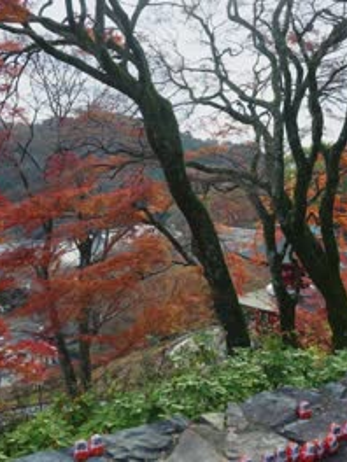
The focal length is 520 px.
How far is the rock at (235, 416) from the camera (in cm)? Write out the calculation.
Endpoints: (236, 402), (236, 430)
Actual size ≈ 16.1 cm
Size in the image = 430 - 402 = 28 px
Distance = focal length · actual size / size in the image = 520 · 16.1 / 28 = 299.0 cm
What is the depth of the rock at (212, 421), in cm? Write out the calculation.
Endpoints: (201, 419), (225, 419)
Actual size ≈ 14.1 cm
Size in the image = 225 - 201 = 24 px
Distance = focal length · actual size / size in the image = 520 · 14.1 / 24 = 305.5 cm
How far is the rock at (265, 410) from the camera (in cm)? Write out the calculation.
Endpoints: (240, 405), (296, 412)
Actual size ≈ 33.4 cm
Size in the image = √((296 - 240)² + (412 - 405)²) = 56 px
Distance = focal length · actual size / size in the image = 520 · 33.4 / 56 = 310.1 cm
